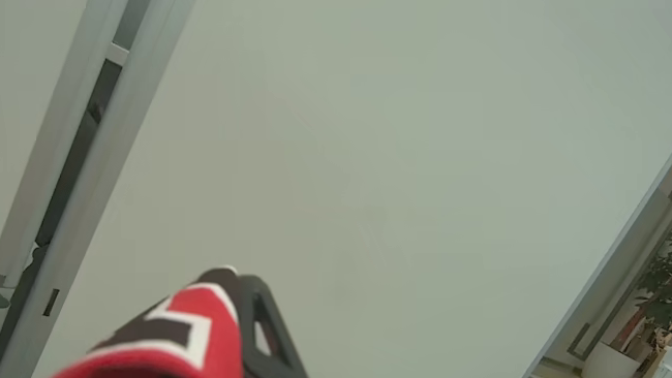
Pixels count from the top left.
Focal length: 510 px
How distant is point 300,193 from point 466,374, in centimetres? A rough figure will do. 59 cm.
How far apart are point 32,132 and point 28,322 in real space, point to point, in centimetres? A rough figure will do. 21 cm.
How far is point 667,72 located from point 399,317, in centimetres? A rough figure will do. 65 cm.
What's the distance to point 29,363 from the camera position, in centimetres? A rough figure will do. 50 cm.
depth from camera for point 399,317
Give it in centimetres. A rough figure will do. 84 cm.
